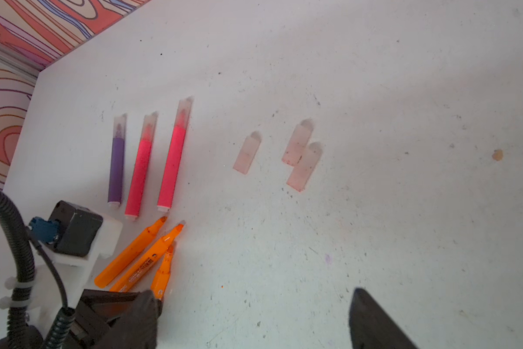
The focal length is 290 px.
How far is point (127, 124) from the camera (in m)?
0.45
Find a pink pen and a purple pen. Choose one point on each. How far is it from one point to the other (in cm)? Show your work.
Pink pen: pixel (184, 105), depth: about 38.2 cm
Purple pen: pixel (118, 142), depth: about 43.0 cm
Offset across the image: about 11.7 cm
Depth offset = 43.0 - 38.2 = 4.8 cm
Straight-line distance = sqrt(offset across the image^2 + depth offset^2) = sqrt(11.7^2 + 4.8^2) = 12.6 cm
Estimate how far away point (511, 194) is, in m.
0.19
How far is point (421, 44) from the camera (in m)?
0.26
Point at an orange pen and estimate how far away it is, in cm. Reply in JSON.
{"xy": [144, 238], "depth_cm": 33.4}
